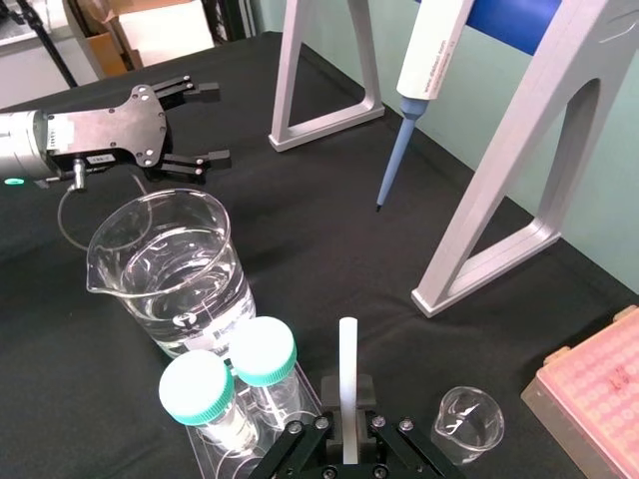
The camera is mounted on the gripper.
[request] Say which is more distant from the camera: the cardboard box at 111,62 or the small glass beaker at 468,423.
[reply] the cardboard box
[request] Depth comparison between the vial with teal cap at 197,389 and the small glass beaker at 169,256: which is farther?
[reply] the small glass beaker
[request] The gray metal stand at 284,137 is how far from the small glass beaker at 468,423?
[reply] 36.8 cm
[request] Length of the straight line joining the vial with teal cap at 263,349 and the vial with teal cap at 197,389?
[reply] 3.6 cm
